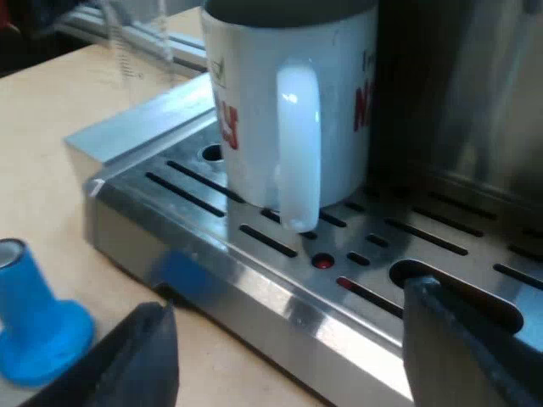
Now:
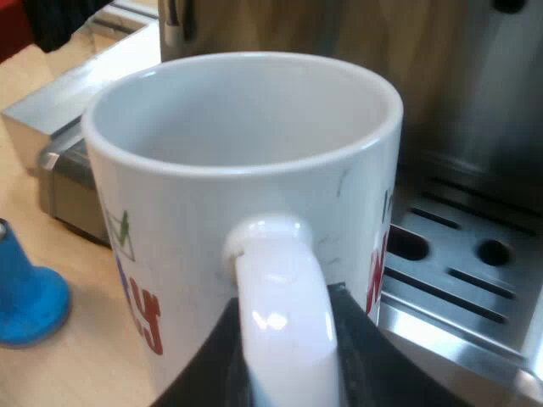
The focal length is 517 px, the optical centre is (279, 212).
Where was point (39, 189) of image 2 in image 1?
[83, 217]
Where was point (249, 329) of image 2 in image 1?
moved
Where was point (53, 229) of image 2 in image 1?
[97, 262]
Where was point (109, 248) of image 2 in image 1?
[149, 287]
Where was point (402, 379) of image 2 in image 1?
on the gripper
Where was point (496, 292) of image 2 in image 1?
out of view
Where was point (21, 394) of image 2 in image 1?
out of view
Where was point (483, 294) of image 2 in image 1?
out of view
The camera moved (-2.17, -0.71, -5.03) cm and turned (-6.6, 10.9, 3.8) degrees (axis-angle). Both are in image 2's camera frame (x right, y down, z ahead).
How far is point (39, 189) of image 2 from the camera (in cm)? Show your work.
Same point in image 1: (83, 217)
Lens distortion: small
Without the rotation = (83, 217) rotated by (6.6, -10.9, -3.8) degrees = (-42, 173)
Shift in x = -42 - 39 = -81 px
Pixels from centre = -42 - 279 = -321 px
Depth = (focal length * move right - pixels from centre * move ahead) / shift = (517 * (-2.17) - (-321) * (-5.03)) / (-81) = (-1121.89 - 1614.63) / (-81) = -2736.52 / (-81) = 33.8 cm
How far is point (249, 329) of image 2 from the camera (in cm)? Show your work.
Same point in image 1: it moved, so can't triangulate
Depth: about 8.7 cm
